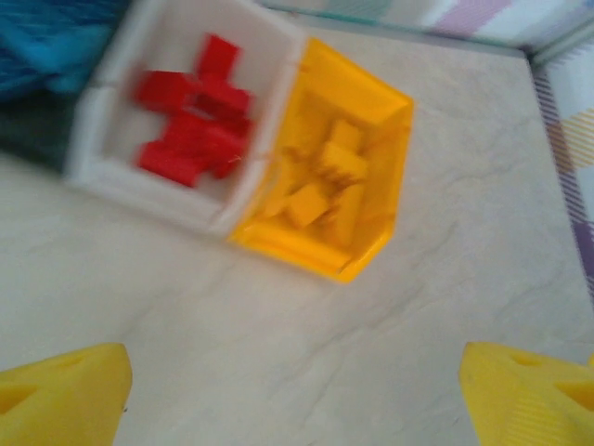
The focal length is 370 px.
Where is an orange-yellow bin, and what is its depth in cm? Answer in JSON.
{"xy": [297, 254], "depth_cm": 31.8}
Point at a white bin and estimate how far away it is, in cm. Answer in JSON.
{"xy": [162, 199], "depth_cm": 27.7}
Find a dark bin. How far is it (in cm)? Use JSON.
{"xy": [27, 150], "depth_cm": 27.7}
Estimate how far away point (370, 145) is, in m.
0.376
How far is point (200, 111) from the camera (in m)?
0.326
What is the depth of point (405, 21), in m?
0.466
